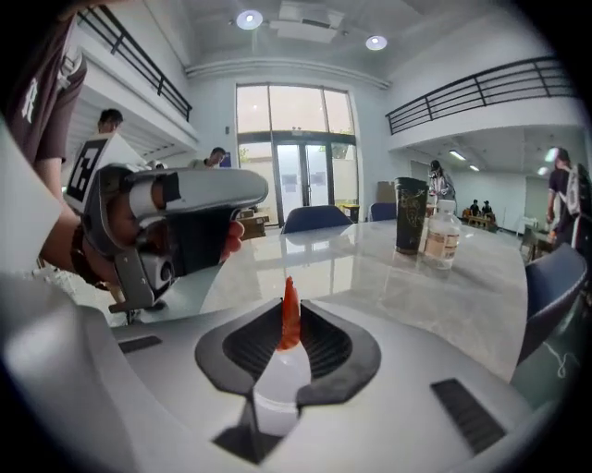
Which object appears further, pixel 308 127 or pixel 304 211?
pixel 308 127

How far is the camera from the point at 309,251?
393mm

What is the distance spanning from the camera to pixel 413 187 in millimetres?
257

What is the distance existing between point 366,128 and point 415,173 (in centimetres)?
285.8

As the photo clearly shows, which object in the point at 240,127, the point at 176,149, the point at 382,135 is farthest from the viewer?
the point at 382,135

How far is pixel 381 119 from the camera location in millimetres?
3427

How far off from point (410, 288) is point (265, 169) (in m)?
3.962

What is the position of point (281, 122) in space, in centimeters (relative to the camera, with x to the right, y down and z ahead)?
(-35.3, -307.3, 326.3)

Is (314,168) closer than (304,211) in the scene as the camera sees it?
No

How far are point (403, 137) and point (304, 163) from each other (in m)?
3.192

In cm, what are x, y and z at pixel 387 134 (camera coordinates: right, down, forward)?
(312.2, -332.5, 359.2)

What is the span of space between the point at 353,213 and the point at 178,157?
5.090 m

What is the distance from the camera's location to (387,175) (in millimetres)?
3952

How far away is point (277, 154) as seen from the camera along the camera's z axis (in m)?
3.517

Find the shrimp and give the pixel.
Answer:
(291, 323)

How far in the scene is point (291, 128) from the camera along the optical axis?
336.1cm

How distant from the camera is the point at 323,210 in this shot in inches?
26.32

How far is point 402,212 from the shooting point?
29.3cm
